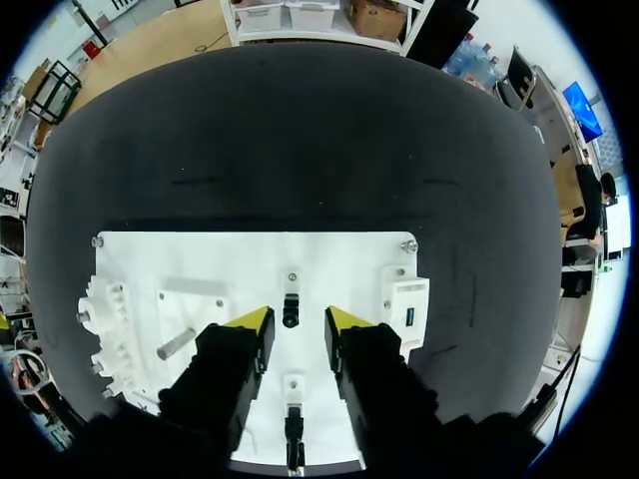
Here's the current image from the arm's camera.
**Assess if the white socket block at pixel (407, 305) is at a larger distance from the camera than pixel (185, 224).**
No

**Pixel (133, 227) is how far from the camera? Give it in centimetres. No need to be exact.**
Somewhere near 14 cm.

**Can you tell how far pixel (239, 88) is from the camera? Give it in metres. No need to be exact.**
Estimated at 0.16 m.

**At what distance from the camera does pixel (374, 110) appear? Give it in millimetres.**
It's 159 mm away.

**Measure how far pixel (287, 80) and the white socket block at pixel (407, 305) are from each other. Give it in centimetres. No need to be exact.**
Roughly 21 cm in a straight line.

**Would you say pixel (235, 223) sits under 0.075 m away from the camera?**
No

